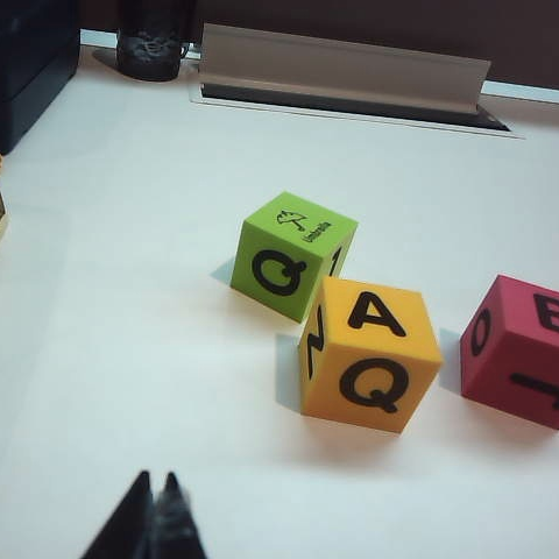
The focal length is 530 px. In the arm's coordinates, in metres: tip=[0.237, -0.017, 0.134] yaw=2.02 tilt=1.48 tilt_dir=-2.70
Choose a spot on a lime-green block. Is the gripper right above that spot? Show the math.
Lime-green block: pixel (295, 241)
Where the gripper would land: below the picture
Error right in the picture ~ 0.062 m
Error up in the picture ~ 0.197 m
Picture right, in the arm's axes = (cos(yaw), sin(yaw)) = (cos(2.02), sin(2.02)) = (-0.434, 0.901)
Picture up, in the arm's axes = (-sin(yaw), cos(yaw)) = (-0.901, -0.434)
Move = error right * picture right + error up * picture up = 0.062 * (-0.434, 0.901) + 0.197 * (-0.901, -0.434) = (-0.204, -0.030) m
New position = tip + move = (0.237, -0.017) + (-0.204, -0.030) = (0.033, -0.047) m
Length of the move = sqrt((-0.204)**2 + (-0.030)**2) = 0.206 m
Lined up (within 0.02 m)? 0.206 >= 0.02, so no
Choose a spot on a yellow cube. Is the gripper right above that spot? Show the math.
Yellow cube: pixel (369, 355)
Where the gripper would land: below the picture
Error right in the picture ~ 0.087 m
Error up in the picture ~ 0.118 m
Picture right, in the arm's axes = (cos(yaw), sin(yaw)) = (cos(2.02), sin(2.02)) = (-0.434, 0.901)
Picture up, in the arm's axes = (-sin(yaw), cos(yaw)) = (-0.901, -0.434)
Move = error right * picture right + error up * picture up = 0.087 * (-0.434, 0.901) + 0.118 * (-0.901, -0.434) = (-0.144, 0.027) m
New position = tip + move = (0.237, -0.017) + (-0.144, 0.027) = (0.093, 0.010) m
Length of the move = sqrt((-0.144)**2 + 0.027**2) = 0.147 m
Lined up (within 0.02 m)? 0.147 >= 0.02, so no
